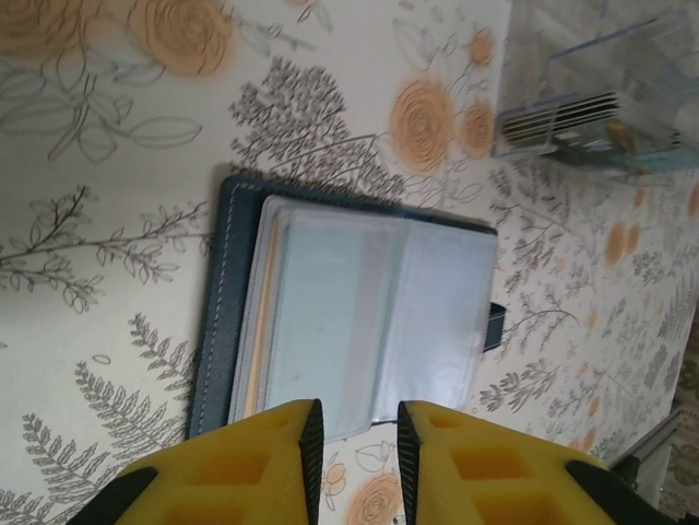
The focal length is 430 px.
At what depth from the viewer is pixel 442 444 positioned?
7.0cm

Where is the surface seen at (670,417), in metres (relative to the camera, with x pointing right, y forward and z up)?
(0.475, 0.631, -0.230)

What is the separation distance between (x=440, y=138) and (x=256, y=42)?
0.317 ft

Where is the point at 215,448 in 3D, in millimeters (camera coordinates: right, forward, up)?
(-23, 72, -31)

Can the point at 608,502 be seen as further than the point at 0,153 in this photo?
No

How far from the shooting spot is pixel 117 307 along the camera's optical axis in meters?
0.126

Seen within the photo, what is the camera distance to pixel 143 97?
0.120 metres

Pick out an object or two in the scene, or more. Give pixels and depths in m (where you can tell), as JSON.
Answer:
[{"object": "holder", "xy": [350, 327], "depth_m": 0.172}, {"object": "clear plastic box", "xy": [595, 104]}]

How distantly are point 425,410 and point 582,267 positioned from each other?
0.297m

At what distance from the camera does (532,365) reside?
30.7 cm

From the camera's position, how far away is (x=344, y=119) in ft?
0.538

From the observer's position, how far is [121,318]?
0.419 feet

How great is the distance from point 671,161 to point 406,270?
207 millimetres

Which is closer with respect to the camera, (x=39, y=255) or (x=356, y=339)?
(x=39, y=255)

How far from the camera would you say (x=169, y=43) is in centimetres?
12.1

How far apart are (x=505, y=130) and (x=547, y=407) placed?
23.0 cm

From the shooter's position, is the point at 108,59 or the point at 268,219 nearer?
the point at 108,59

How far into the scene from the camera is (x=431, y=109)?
0.192 metres
